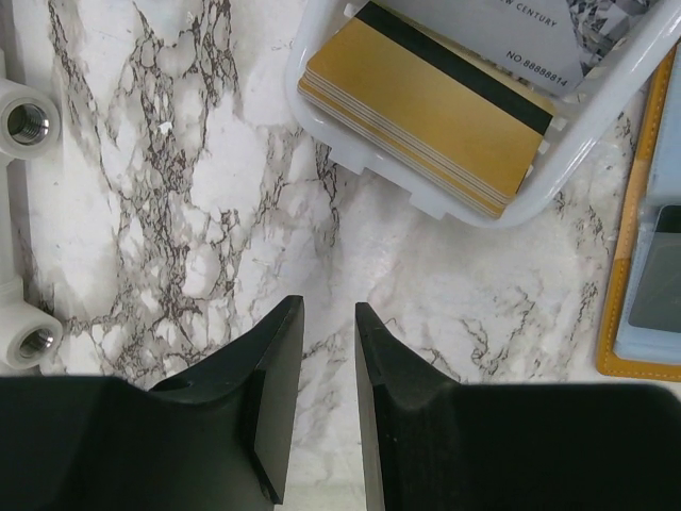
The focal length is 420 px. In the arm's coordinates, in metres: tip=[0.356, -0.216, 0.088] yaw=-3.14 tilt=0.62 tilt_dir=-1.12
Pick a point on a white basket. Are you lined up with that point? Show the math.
White basket: pixel (594, 105)
Going straight down, the gripper lands at: (372, 254)
Error right in the image ≈ 0.081 m
Error up in the image ≈ 0.070 m
Image right, in the arm's axes = (cos(yaw), sin(yaw)) = (cos(-3.14), sin(-3.14)) = (-1.000, -0.002)
Image up, in the arm's axes = (-sin(yaw), cos(yaw)) = (0.002, -1.000)
Move = error right × image right + error up × image up = 0.081 × (-1.000, -0.002) + 0.070 × (0.002, -1.000) = (-0.081, -0.070) m
New position = tip + move = (0.356, -0.216) + (-0.081, -0.070) = (0.275, -0.286) m
Length of the move = √((-0.081)² + (-0.070)²) = 0.107 m
Lined up (within 0.02 m)? 0.107 ≥ 0.02, so no
